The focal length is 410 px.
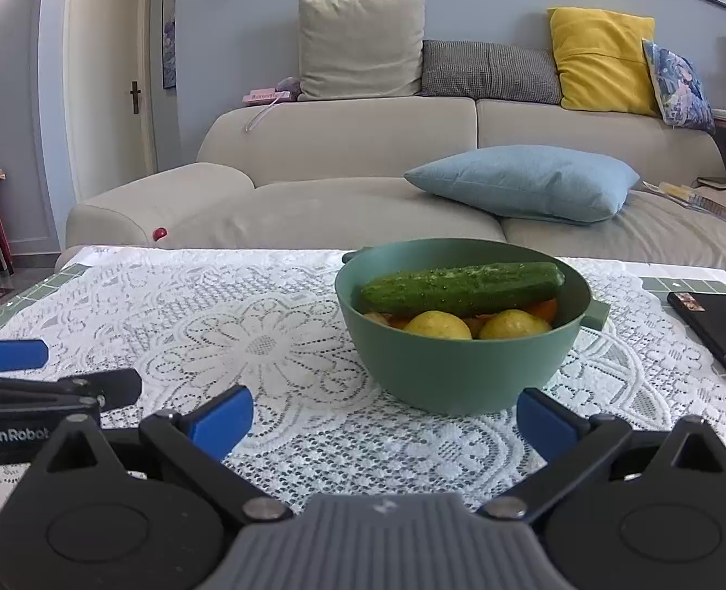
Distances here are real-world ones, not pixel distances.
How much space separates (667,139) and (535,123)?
50.6cm

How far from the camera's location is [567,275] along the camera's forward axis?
12.40 inches

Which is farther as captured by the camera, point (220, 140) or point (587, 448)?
point (220, 140)

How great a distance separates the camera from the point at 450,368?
235 millimetres

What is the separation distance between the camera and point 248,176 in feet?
4.450

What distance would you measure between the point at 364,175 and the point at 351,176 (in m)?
0.043

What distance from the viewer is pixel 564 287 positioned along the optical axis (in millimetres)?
313

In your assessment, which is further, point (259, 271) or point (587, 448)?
point (259, 271)

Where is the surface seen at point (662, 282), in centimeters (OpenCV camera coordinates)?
(42.5, -1.8, 47.1)

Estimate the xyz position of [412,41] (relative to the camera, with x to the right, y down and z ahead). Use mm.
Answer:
(159, -884, 1229)

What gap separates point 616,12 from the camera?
3.465ft

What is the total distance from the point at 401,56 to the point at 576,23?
64.9 centimetres

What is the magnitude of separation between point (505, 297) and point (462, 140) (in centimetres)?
106.5

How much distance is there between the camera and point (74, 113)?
6.221 feet

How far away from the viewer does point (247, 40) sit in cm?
137.7

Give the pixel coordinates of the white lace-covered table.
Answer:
(294, 433)

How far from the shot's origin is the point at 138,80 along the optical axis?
7.970 ft

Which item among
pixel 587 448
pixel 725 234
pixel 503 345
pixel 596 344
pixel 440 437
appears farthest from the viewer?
pixel 725 234
